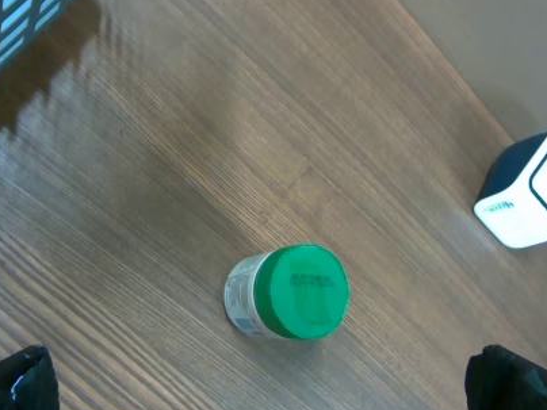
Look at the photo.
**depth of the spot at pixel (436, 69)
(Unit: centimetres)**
Somewhere near 56.9 cm.

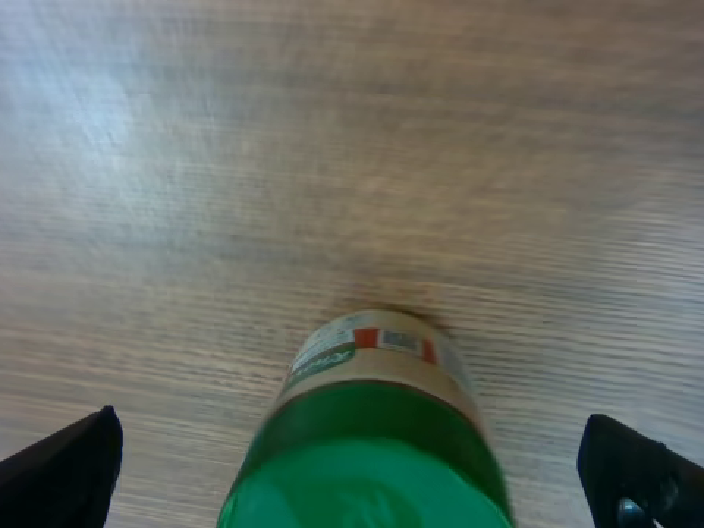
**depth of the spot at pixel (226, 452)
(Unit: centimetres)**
Somewhere near 19.3 cm.

